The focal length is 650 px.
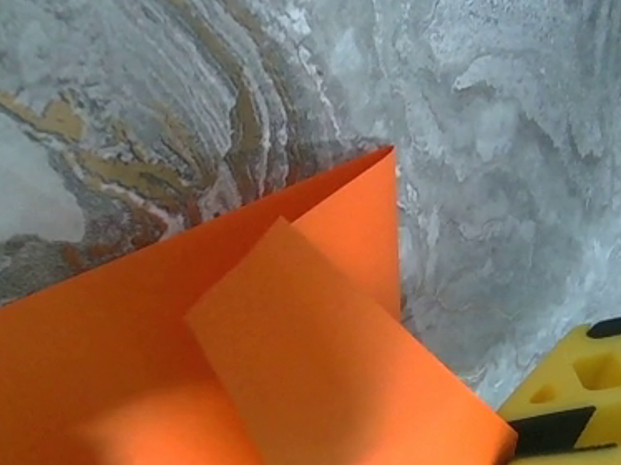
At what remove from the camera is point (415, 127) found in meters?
0.142

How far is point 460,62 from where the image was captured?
153 millimetres

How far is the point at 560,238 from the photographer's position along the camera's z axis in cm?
22.7

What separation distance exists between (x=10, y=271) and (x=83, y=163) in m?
0.016

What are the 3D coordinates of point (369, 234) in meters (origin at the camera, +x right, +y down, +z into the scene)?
(0.012, 0.001, 0.131)

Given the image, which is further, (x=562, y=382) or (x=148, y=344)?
(x=562, y=382)

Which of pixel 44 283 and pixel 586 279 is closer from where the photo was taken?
pixel 44 283

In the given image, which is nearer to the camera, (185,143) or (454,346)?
(185,143)

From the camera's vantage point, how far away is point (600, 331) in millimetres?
156

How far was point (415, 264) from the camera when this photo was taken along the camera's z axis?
15.2 centimetres

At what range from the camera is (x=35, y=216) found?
78 mm

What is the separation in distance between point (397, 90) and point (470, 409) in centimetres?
6.4

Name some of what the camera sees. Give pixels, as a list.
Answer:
- paper plane (296,374)

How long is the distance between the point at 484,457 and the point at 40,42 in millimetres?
106

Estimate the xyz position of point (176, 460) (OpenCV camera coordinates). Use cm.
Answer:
(-2.1, 3.6, 9.9)

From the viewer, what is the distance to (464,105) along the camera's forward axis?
158mm

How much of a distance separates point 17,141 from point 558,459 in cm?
11.3

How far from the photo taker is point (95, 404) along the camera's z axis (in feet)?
0.285
